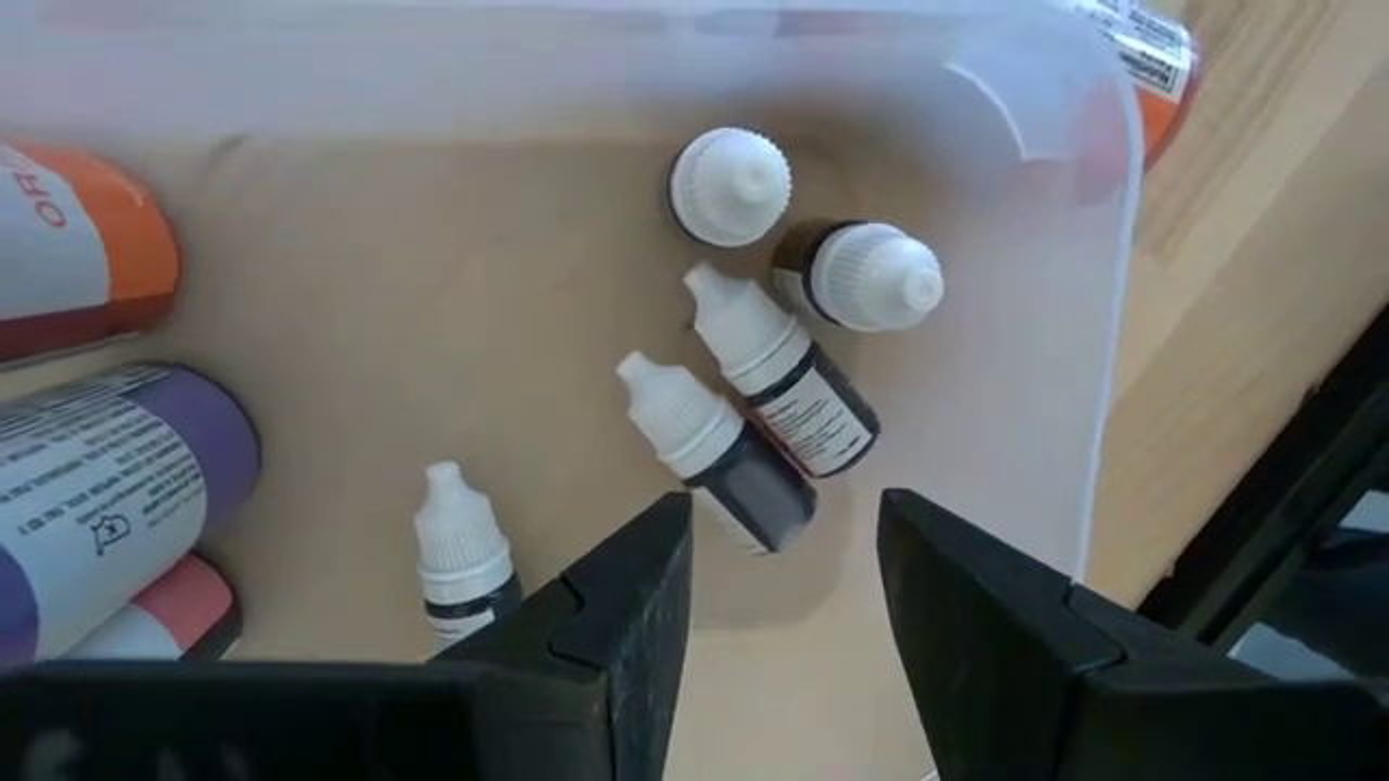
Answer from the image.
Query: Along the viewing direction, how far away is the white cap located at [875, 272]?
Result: 4.7 in
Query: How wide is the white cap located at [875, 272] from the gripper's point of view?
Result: 0.9 in
